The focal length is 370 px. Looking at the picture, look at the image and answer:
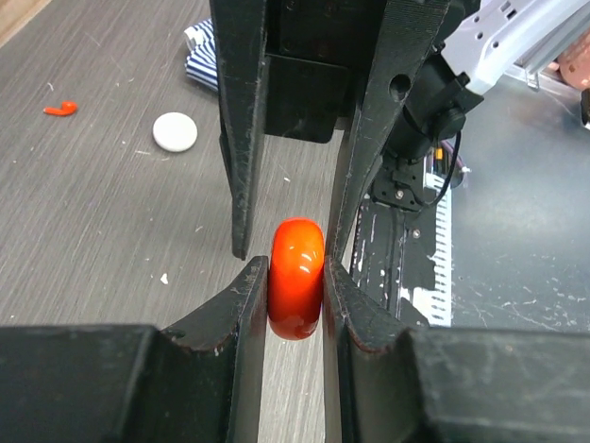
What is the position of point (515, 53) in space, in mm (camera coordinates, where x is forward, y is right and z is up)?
(356, 215, 164)

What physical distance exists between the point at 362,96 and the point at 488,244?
42.5cm

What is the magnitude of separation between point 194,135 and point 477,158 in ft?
1.349

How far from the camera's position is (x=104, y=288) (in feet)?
1.157

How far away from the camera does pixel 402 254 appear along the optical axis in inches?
17.71

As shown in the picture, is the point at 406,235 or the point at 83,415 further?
the point at 406,235

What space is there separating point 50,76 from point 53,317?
0.287 meters

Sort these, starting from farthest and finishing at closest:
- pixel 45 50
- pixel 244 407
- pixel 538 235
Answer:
pixel 538 235, pixel 45 50, pixel 244 407

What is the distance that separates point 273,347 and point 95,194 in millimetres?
245

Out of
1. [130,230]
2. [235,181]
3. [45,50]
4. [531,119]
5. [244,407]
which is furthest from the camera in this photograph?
[531,119]

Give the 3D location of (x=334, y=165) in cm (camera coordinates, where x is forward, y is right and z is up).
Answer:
(48.4, 5.2, 7.3)

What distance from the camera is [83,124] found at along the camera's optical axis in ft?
1.376

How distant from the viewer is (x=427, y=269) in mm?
448

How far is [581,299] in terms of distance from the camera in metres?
0.488

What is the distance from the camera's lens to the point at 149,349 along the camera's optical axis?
3.8cm

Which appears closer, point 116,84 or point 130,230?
point 130,230

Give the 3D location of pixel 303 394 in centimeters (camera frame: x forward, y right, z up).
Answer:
(35.7, 0.8, -16.8)

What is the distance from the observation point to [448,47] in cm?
38.2

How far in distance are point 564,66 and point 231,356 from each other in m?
0.884

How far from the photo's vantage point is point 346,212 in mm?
152

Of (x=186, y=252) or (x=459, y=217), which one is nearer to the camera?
(x=186, y=252)

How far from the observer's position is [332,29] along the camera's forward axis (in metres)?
0.149

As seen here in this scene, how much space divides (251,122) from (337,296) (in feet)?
0.255
